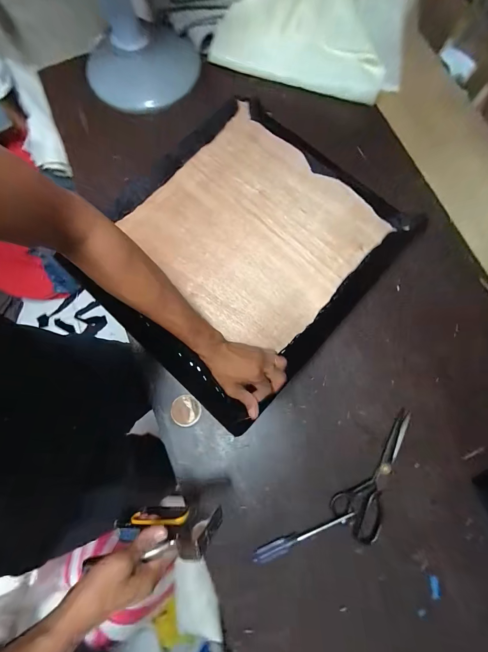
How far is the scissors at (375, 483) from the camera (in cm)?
51.6
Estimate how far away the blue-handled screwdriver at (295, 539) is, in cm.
49.4
